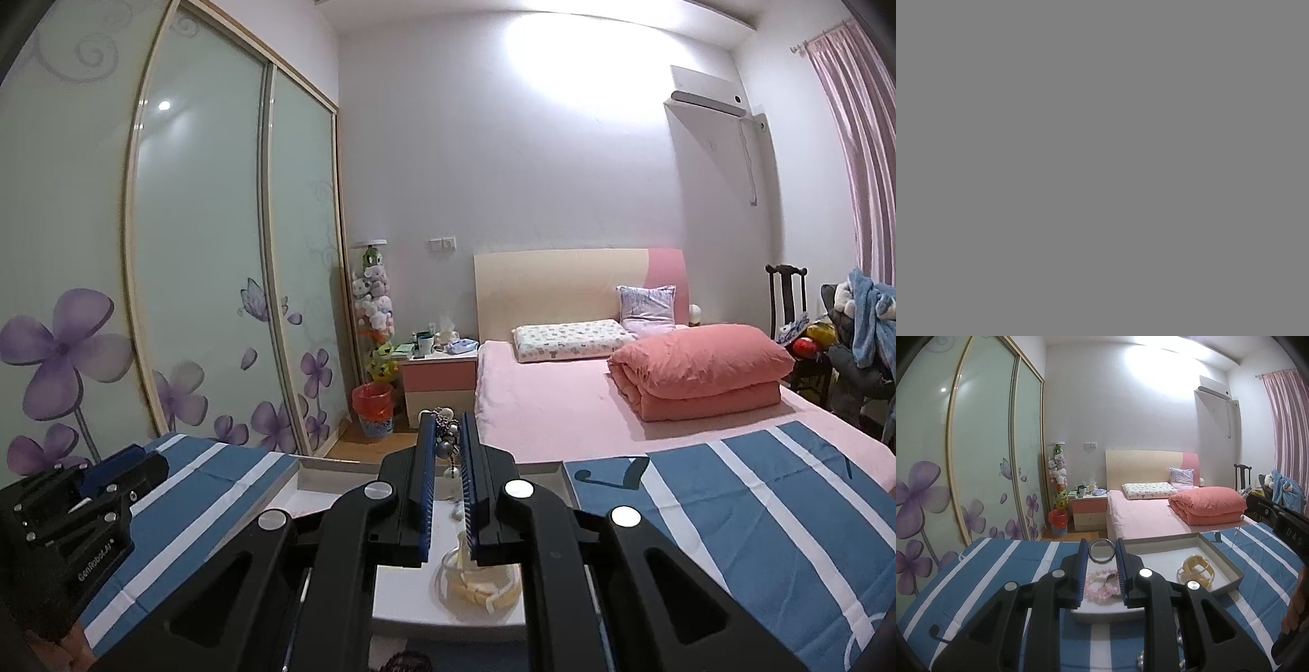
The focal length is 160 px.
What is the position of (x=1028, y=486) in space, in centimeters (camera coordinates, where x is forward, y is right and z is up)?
(164.7, -83.2, 19.7)

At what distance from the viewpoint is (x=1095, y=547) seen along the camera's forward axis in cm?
12.9

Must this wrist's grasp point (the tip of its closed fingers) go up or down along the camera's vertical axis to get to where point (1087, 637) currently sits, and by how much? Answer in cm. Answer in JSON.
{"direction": "down", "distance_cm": 15.8}

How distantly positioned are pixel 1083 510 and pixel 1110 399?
1.628 m

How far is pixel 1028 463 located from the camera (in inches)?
64.36

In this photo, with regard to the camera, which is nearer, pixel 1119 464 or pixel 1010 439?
pixel 1010 439

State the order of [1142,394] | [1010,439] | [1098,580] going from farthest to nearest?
[1142,394] > [1010,439] > [1098,580]

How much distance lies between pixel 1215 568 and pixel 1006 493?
1481 millimetres

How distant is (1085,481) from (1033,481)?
0.760m

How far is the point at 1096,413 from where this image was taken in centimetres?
198.8

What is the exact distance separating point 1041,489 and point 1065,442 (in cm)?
74.2

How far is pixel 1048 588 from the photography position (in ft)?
0.210

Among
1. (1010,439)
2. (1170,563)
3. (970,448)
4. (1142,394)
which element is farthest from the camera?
(1142,394)

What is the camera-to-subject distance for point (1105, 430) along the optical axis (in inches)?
81.09

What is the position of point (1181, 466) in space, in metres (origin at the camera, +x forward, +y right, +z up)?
(2.126, 1.185, 0.564)

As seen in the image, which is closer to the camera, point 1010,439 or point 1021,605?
point 1021,605

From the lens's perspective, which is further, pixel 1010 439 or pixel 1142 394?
pixel 1142 394

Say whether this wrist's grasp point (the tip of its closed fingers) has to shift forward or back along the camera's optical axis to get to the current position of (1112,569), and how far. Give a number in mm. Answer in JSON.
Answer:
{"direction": "forward", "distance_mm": 170}

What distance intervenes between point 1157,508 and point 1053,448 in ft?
5.072

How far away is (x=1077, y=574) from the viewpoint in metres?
0.080

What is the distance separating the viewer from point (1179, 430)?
205.2cm

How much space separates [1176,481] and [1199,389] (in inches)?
67.74

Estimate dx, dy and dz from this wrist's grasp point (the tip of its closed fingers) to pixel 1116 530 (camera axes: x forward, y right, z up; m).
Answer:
(1.092, 0.115, -0.166)

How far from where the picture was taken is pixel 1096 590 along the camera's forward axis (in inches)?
10.14

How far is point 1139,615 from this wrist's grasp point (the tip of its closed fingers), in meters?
0.152

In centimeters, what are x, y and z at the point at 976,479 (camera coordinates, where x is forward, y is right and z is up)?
(81.4, -85.0, 16.9)

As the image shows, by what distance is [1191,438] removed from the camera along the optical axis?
6.842 ft
